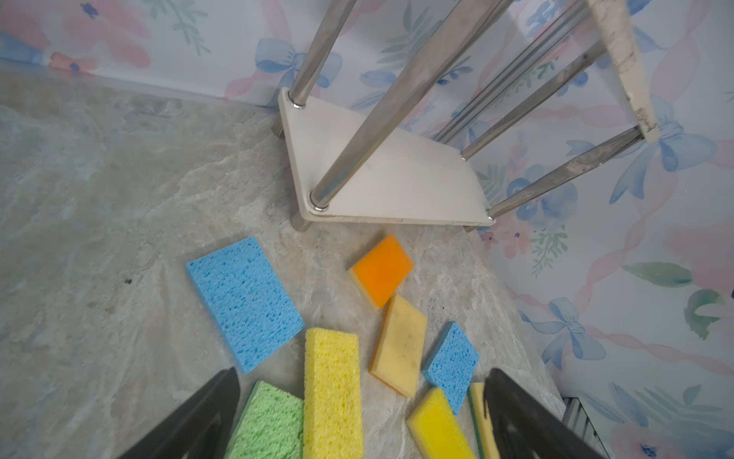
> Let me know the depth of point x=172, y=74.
Roughly 35.0 cm.
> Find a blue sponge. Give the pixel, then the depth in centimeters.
x=243, y=303, 27.6 cm
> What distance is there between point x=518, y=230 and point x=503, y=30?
Roughly 43.0 cm.
